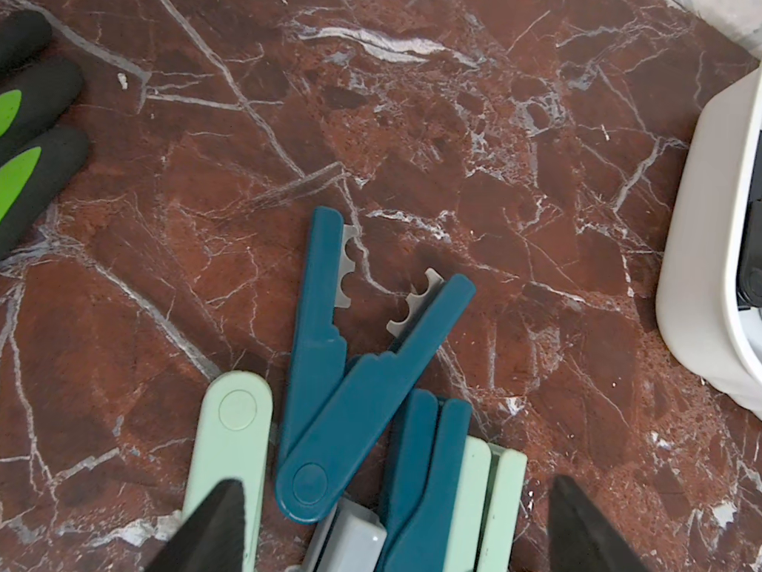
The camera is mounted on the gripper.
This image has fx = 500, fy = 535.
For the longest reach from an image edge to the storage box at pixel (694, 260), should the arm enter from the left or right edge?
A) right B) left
B) left

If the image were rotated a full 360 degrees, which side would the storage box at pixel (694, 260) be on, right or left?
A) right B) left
A) right

